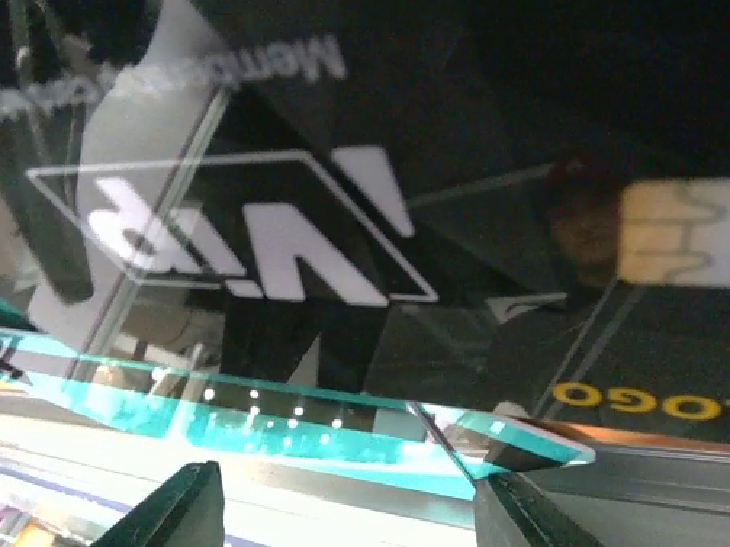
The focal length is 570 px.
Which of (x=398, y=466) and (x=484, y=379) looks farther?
(x=398, y=466)

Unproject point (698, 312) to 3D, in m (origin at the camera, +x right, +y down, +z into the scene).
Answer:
(0.028, 0.003, 0.049)

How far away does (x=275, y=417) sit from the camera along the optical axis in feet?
0.30

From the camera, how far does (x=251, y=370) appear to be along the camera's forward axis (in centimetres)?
8.2

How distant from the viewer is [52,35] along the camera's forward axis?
0.146 ft

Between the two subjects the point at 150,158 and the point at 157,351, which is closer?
the point at 150,158

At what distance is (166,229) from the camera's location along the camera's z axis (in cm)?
6.0

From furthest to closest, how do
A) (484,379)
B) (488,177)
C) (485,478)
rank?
(485,478), (484,379), (488,177)

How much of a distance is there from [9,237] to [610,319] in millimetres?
70

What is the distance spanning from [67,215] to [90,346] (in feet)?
0.11

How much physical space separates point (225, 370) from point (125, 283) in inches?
0.82

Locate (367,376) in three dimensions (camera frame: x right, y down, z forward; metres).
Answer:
(0.000, 0.013, 0.073)

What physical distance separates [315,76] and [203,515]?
69 millimetres

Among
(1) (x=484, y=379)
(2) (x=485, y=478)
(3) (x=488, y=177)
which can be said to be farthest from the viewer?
(2) (x=485, y=478)

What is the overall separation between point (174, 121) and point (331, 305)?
0.083 feet

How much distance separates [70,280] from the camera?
2.92 inches

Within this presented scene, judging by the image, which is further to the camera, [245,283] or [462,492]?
[462,492]

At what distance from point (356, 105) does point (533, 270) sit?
0.83 inches

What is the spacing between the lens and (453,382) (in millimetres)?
68

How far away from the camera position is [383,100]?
42 millimetres

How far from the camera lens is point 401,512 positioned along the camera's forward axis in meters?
0.11

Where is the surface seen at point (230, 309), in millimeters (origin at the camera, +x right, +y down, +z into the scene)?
(-17, 4, 69)

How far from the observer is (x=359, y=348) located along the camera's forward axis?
2.70 inches
